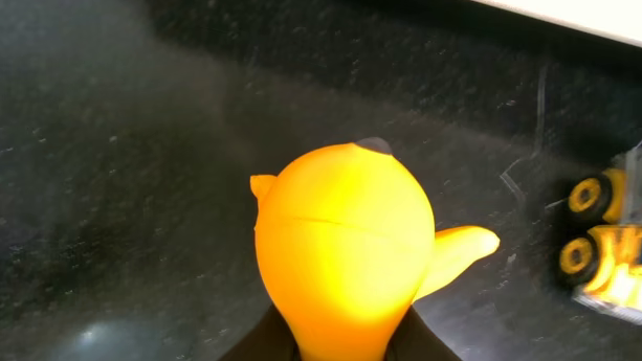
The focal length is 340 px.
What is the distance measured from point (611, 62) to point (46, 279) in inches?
17.89

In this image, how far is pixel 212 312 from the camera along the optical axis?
227mm

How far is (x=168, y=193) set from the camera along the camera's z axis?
24.8 centimetres

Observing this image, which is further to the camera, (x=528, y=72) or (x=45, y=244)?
(x=528, y=72)

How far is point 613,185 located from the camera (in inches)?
8.59

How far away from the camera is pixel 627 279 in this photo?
0.621 ft

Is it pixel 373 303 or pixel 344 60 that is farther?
pixel 344 60

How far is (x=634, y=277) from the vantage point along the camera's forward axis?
0.19 m

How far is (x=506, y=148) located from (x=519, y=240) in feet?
0.22

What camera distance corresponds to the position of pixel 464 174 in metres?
0.25

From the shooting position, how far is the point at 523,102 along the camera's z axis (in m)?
0.26

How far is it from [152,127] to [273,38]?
0.12 m

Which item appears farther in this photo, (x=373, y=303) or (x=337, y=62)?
(x=337, y=62)

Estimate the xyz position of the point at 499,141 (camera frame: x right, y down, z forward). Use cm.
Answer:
(13.4, -2.9, 25.4)

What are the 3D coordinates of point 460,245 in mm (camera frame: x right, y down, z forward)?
(47, 22, 114)

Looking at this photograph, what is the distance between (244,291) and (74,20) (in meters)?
0.27

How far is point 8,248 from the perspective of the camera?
0.24 m

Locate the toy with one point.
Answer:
(342, 240)
